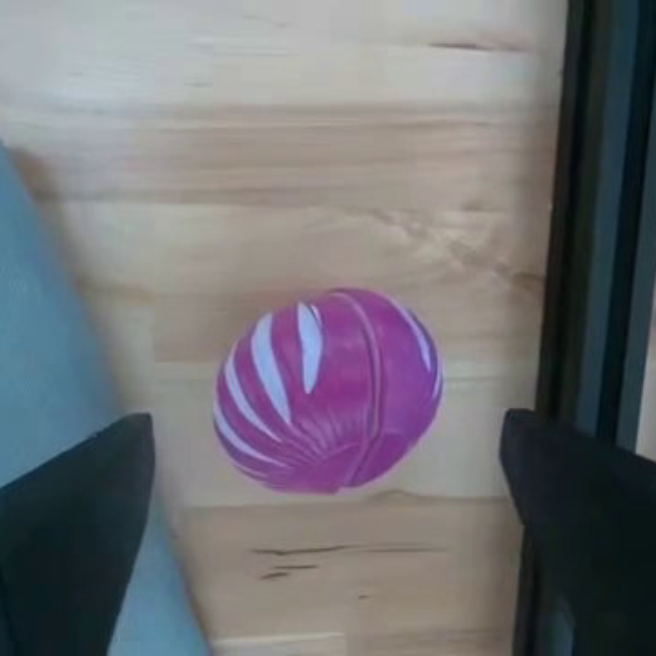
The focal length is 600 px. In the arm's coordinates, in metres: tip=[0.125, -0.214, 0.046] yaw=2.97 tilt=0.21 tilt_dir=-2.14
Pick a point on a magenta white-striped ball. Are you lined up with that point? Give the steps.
Magenta white-striped ball: at (330, 390)
Going straight down, the gripper lands at: (318, 408)
Gap right in the image ≈ 0.002 m
Gap up in the image ≈ 0.003 m
Image right, in the arm's axes = (cos(yaw), sin(yaw)) = (cos(2.97), sin(2.97)) = (-0.985, 0.171)
Image up, in the arm's axes = (-sin(yaw), cos(yaw)) = (-0.171, -0.985)
Move = gap right × image right + gap up × image up = 0.002 × (-0.985, 0.171) + 0.003 × (-0.171, -0.985) = (-0.002, -0.003) m
Target = tip + move = (0.125, -0.214) + (-0.002, -0.003) = (0.123, -0.217) m
Length of the move = √((-0.002)² + (-0.003)²) = 0.004 m
Lined up (within 0.02 m)? 0.004 < 0.02, so yes
